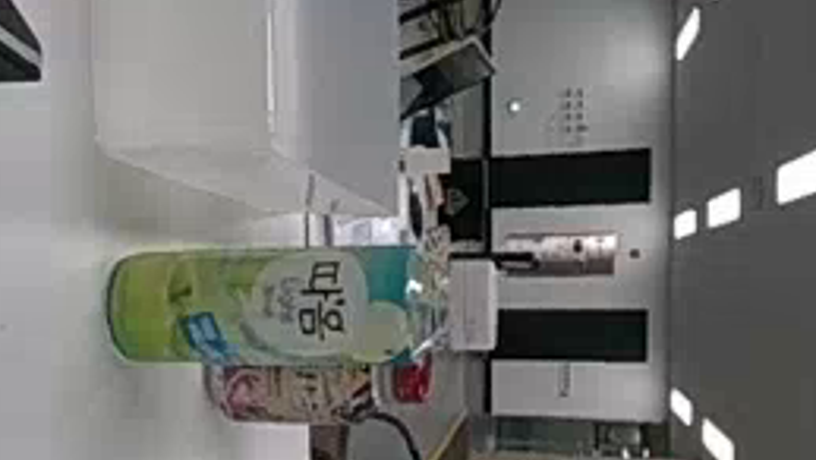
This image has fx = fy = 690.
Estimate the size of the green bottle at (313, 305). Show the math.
Actual size ≈ 16.5 cm
Edges: (108, 305), (445, 305)
Size in pixels = 445 − 108 = 337 px
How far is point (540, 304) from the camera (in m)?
11.045
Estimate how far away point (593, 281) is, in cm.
1079.5
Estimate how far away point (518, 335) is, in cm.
1114.8
